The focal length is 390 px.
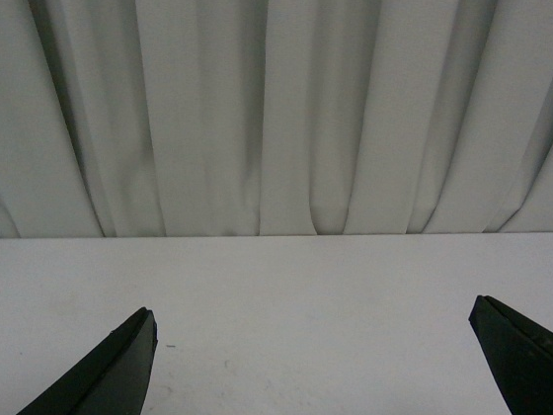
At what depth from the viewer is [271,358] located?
1.357 ft

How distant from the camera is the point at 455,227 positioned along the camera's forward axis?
24.32 inches

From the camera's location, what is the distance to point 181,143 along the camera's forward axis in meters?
0.515

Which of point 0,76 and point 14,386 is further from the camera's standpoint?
point 0,76

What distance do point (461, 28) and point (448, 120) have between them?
111 millimetres

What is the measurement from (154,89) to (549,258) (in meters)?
0.595

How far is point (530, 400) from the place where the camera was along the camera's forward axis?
7.9 centimetres

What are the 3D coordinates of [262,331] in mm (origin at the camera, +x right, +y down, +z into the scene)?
(-17, 143, 448)

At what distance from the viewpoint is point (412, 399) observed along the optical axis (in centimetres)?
37.3

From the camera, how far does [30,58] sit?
0.452 metres

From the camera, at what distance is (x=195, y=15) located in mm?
433

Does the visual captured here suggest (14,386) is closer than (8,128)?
Yes

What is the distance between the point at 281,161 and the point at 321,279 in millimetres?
168

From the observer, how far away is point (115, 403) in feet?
0.264

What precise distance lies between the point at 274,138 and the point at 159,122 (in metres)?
0.146

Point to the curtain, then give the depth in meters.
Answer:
(265, 99), 0.483 meters

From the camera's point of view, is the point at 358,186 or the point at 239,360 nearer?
the point at 239,360

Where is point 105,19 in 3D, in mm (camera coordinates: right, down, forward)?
(-194, -213, 444)
